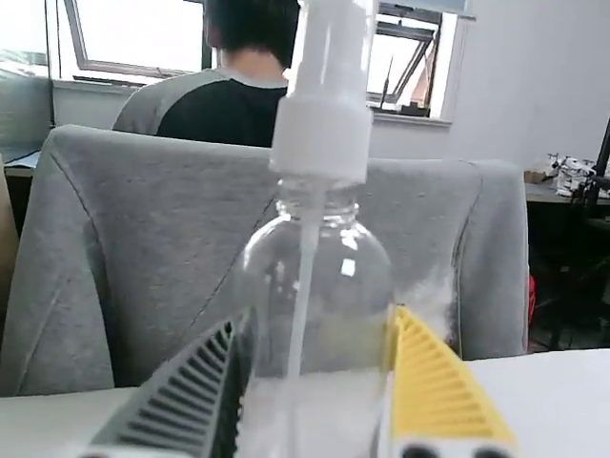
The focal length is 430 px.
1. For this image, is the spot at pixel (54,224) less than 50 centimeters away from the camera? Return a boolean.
True
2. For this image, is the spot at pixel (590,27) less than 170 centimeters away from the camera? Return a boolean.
False
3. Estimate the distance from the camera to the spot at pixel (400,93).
269.1 centimeters.
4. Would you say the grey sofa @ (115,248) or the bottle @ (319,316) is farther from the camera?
The grey sofa.
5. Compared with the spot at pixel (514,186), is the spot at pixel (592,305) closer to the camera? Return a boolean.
False
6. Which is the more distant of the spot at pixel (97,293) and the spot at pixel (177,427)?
The spot at pixel (97,293).
